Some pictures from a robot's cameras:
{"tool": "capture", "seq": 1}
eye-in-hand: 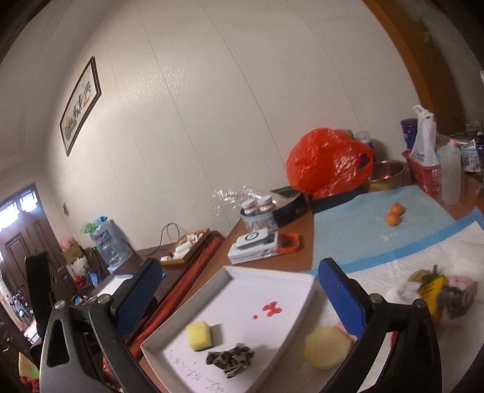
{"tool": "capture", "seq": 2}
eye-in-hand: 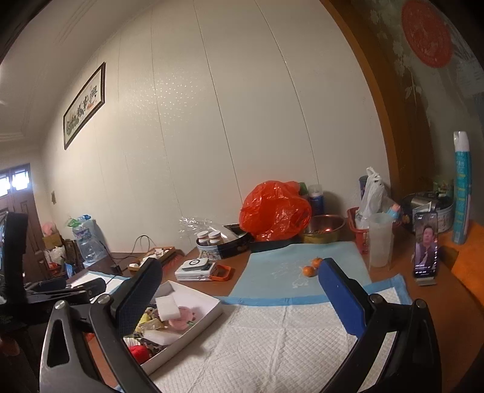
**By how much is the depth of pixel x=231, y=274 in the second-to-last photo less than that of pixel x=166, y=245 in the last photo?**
728 mm.

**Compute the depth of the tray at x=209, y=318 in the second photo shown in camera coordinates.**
~380 mm.

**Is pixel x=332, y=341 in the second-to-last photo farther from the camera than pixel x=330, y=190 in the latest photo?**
No.

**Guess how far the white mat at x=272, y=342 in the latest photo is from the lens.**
~299 mm.

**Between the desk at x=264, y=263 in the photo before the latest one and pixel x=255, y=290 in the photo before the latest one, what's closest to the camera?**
Pixel x=255, y=290 in the photo before the latest one.

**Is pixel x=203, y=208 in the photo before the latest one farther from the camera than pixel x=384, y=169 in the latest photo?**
Yes.

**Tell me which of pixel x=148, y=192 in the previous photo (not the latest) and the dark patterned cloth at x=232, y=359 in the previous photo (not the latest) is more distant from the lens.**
Pixel x=148, y=192 in the previous photo (not the latest).

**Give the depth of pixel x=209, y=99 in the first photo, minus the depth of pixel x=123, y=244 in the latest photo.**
-588 mm.

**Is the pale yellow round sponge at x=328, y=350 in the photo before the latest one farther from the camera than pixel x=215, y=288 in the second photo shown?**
No.

